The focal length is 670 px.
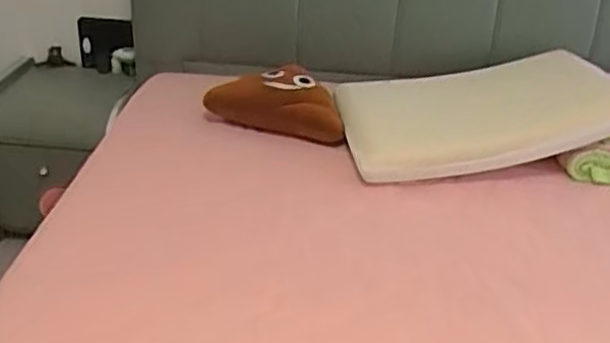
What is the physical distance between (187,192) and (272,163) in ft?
0.774

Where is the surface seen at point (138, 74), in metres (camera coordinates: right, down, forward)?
(-0.528, -0.309, 2.120)

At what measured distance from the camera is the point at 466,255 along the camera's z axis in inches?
50.07

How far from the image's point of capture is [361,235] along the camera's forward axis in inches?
50.19

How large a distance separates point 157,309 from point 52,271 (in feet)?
0.627

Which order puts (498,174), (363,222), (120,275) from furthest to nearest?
(498,174) > (363,222) > (120,275)

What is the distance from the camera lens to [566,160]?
1486mm

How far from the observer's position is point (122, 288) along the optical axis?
1140 millimetres

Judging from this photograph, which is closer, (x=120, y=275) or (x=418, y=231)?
(x=120, y=275)

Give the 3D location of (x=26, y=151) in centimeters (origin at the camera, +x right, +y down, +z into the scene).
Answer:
(-82.6, -5.9, 199.4)

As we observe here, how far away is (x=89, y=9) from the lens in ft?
7.404

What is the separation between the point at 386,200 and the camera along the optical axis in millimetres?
1382

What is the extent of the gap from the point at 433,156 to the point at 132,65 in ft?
3.583

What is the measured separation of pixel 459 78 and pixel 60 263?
1024 millimetres

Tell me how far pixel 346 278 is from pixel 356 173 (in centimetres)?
28.9

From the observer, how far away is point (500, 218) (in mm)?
1383

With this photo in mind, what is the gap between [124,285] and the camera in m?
1.145

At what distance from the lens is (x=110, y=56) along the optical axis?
2157 mm

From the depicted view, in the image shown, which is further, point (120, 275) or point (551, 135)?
point (551, 135)

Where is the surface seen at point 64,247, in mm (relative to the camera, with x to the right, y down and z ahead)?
(-416, 131, 1166)

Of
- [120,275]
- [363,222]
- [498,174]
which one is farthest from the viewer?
[498,174]

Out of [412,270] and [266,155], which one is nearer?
[412,270]

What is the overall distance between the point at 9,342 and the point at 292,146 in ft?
2.461
